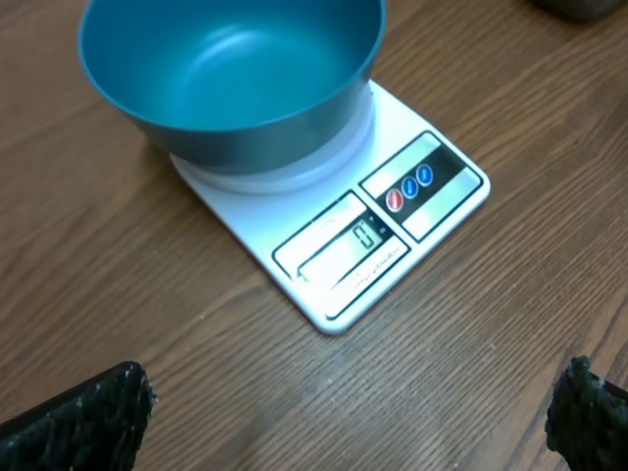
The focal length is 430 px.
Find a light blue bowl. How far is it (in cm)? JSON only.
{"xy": [234, 76], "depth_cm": 29.3}
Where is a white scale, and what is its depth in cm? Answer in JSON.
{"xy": [339, 217], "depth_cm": 26.7}
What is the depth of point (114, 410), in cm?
8.3
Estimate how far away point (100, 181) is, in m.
0.305
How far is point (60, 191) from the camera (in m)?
0.302
